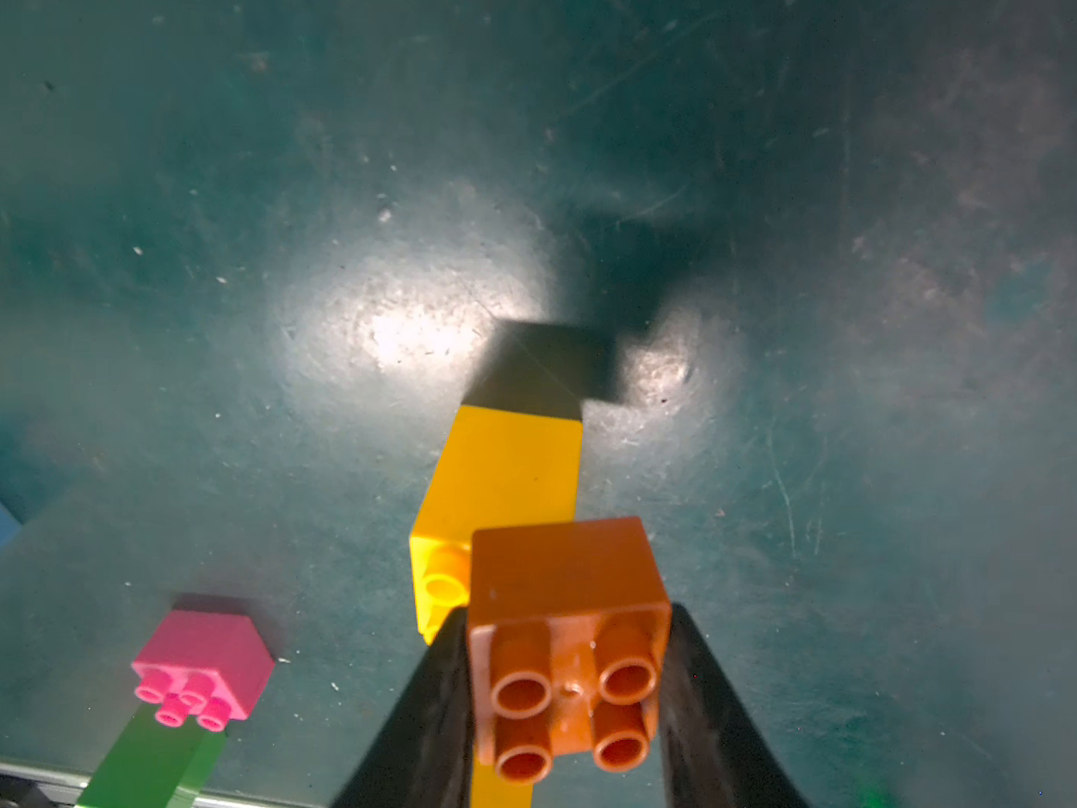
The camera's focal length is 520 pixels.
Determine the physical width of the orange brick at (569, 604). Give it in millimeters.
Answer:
29 mm
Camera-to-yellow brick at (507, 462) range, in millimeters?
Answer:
120 mm
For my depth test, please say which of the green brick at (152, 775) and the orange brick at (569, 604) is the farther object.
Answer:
the green brick
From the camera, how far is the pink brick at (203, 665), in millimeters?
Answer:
180 mm
